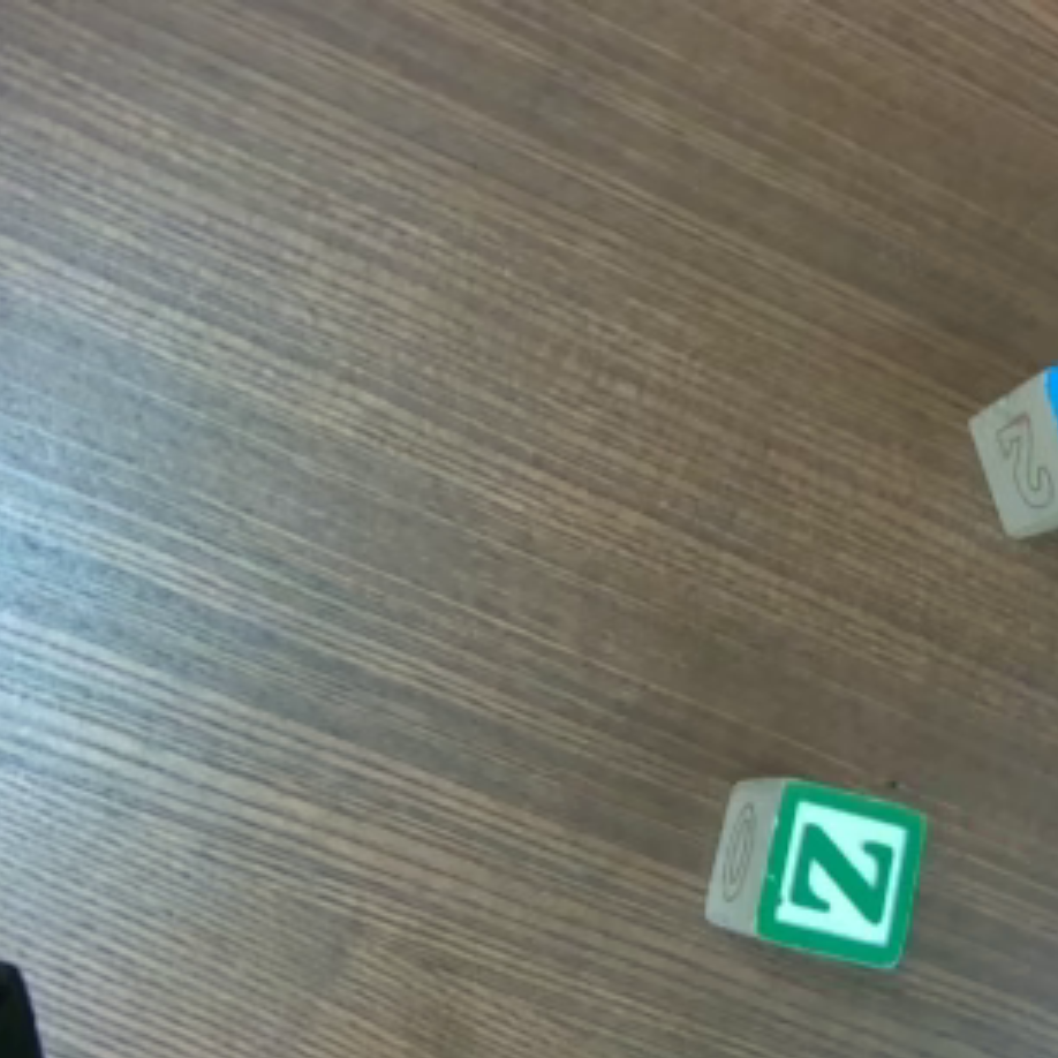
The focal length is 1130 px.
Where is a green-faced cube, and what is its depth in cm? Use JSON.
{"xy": [814, 876], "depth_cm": 20.8}
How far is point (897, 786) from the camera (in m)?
0.248
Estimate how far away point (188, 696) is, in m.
0.223
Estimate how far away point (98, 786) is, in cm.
21.7
